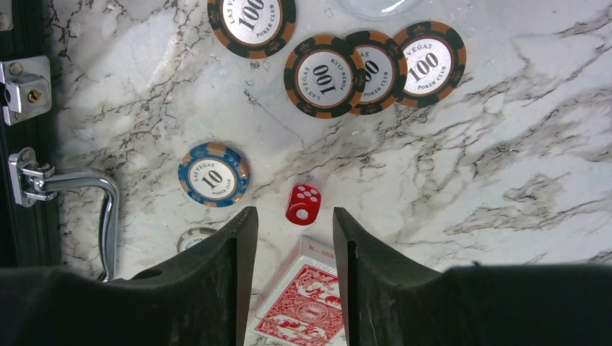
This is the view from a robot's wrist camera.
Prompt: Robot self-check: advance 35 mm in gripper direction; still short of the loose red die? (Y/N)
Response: N

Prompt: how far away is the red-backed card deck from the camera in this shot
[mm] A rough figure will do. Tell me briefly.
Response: Around 215 mm.

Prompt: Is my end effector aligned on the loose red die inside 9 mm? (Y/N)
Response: N

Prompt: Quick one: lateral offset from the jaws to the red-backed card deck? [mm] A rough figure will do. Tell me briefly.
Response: 5 mm right or so.

